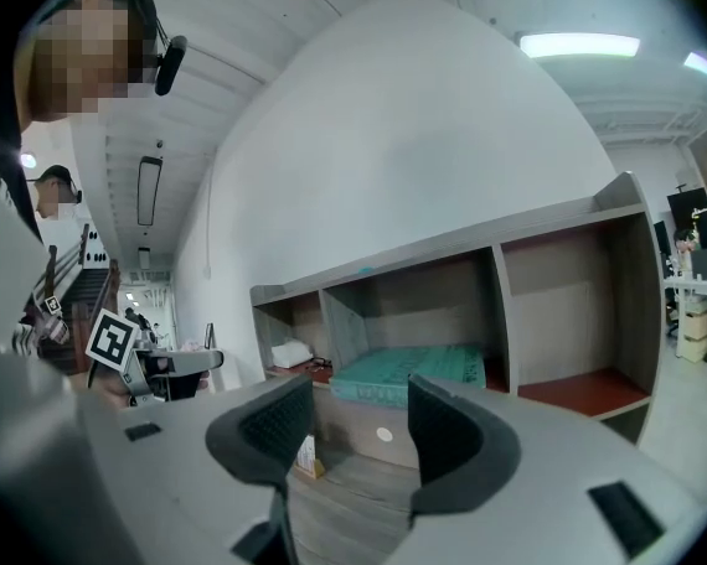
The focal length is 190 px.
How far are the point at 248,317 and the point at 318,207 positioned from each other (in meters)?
0.63

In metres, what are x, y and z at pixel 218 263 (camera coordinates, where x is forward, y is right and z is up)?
(1.067, -0.872, 0.127)

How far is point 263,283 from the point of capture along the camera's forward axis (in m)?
0.73

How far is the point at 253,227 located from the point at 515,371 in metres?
0.97

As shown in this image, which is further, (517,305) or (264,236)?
(264,236)

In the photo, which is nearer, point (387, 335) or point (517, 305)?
point (517, 305)

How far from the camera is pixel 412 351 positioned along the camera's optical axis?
37.0 centimetres

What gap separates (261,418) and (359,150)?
0.59 m

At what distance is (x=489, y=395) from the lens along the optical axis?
65mm

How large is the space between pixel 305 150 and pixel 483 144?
564 millimetres

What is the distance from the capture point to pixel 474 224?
31.6cm

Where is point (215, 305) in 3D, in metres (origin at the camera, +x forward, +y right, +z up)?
(1.140, -0.968, -0.157)

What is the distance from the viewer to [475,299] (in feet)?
1.06

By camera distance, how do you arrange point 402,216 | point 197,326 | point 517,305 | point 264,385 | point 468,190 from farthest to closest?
point 197,326 > point 402,216 > point 468,190 > point 517,305 > point 264,385

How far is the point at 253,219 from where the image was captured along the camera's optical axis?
786mm

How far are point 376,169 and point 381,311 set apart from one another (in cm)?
36.1

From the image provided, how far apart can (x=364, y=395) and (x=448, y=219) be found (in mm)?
366

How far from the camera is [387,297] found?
431 millimetres

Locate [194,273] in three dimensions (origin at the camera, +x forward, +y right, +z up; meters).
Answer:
(1.548, -1.586, 0.098)

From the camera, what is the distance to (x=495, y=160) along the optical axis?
283 millimetres

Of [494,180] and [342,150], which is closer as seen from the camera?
[494,180]

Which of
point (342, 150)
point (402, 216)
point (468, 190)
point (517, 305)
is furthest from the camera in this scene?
point (342, 150)

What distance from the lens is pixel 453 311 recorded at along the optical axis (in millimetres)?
349
